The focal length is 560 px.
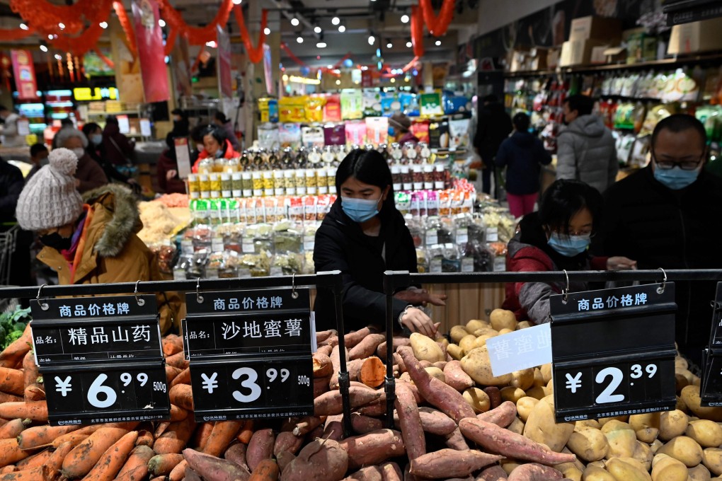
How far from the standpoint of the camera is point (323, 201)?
4250 mm

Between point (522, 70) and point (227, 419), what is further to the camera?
point (522, 70)

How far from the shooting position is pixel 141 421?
59.9 inches

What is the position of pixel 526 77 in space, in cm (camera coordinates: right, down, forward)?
(354, -348, 1199)

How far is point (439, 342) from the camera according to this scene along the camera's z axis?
1.88m

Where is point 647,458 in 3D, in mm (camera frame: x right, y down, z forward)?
(749, 569, 1470)

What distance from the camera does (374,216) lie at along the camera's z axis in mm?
2475

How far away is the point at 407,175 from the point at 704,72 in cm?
329

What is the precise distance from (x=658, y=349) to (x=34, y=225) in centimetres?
265

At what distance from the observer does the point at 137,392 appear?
4.66 feet

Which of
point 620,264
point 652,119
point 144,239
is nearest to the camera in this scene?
point 620,264

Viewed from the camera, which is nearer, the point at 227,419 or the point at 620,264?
the point at 227,419

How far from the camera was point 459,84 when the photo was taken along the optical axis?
13234 mm

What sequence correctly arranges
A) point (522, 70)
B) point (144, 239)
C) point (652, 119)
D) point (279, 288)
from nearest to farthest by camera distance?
1. point (279, 288)
2. point (144, 239)
3. point (652, 119)
4. point (522, 70)

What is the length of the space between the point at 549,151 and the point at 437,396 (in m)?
8.62

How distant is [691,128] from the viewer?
2.45m

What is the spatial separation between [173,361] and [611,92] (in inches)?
283

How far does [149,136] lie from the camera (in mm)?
13227

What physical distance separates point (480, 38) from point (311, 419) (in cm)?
1717

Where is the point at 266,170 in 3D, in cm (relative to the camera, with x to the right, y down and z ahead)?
(-81, -60, 481)

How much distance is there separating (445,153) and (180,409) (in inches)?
243

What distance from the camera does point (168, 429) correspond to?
1.58m
